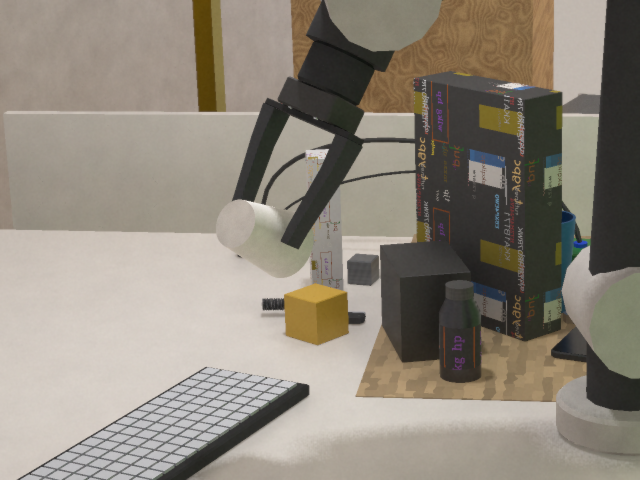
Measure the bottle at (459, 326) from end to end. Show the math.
Real size ≈ 10.9 cm
Edge pixels: (459, 280), (460, 382)
Size in the image = √((460 − 459)² + (382 − 280)²) = 102 px
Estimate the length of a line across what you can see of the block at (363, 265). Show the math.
Real size ≈ 3.8 cm
Edge pixels: (363, 254), (363, 284)
Size in the image = 284 − 254 = 30 px
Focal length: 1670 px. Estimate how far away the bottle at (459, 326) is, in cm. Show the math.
Depth = focal length × real size / size in the image = 1670 × 10.9 / 102 = 178.5 cm
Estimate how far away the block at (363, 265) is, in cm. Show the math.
Depth = focal length × real size / size in the image = 1670 × 3.8 / 30 = 211.5 cm
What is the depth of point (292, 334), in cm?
193.0
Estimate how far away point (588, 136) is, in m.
2.437
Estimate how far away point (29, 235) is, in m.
2.386
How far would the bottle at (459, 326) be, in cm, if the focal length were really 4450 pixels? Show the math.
Depth = focal length × real size / size in the image = 4450 × 10.9 / 102 = 475.5 cm
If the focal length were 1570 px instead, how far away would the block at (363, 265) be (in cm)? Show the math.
Depth = focal length × real size / size in the image = 1570 × 3.8 / 30 = 198.9 cm
